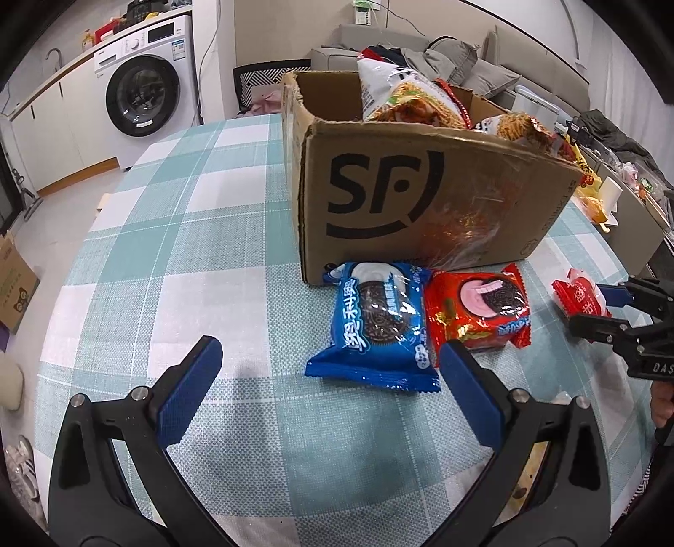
The straight-line distance between the point at 383,96 and the blue cookie packet at 377,326 is 15.0 cm.
From the point at 204,70 to the point at 157,364 it is 174.8 cm.
Between the point at 484,408 and the point at 175,235, the one closer to the camera is the point at 484,408.
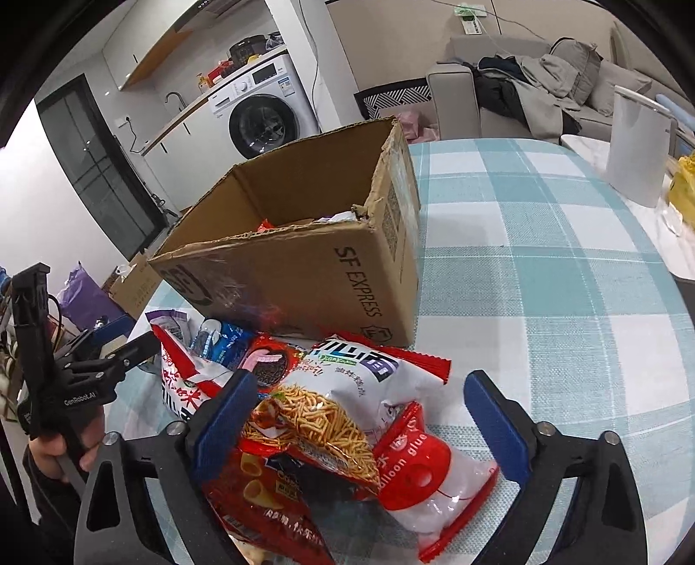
The straight-line distance between the blue packet at 226,343 and the point at 265,168 is 19.5 cm.
From the noodle snack bag at 329,409 to the point at 331,385 it is 1.2 cm.
Between the blue packet at 226,343 and the point at 265,168, the one closer to the camera is the blue packet at 226,343.
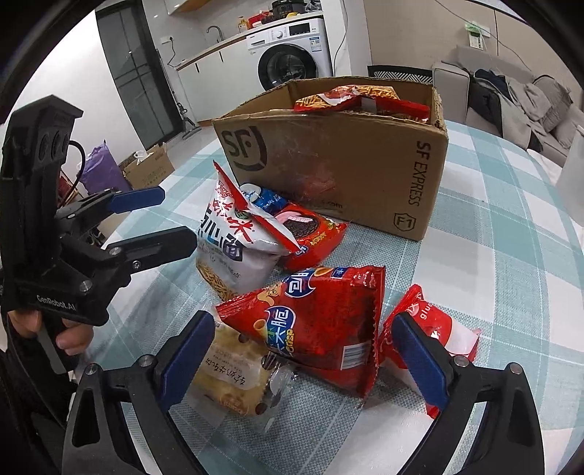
The straight-line distance between the red-white packet at 438,329 and the red crisp bag at 321,322 is 7.6 cm.
From the bread pack at 234,373 to the point at 126,323 it is 16.5 cm.
